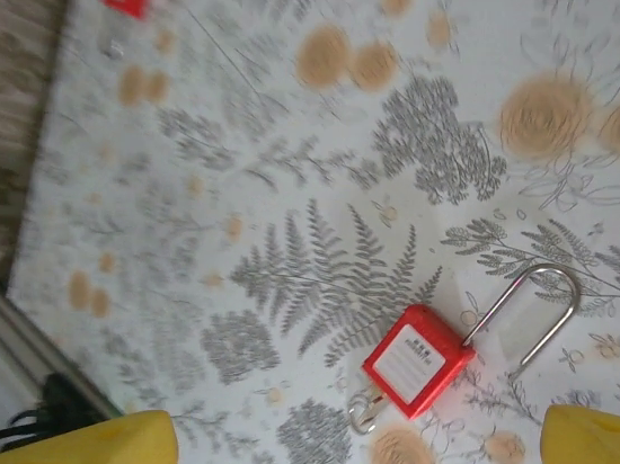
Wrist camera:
Determine if the end effector, advanced 5 cm along its pointing direction, would still be short of the red padlock at pixel column 418, row 359.
=> yes
Which direction, left or right, aligns the end effector with the red padlock at pixel column 418, row 359?
=> right
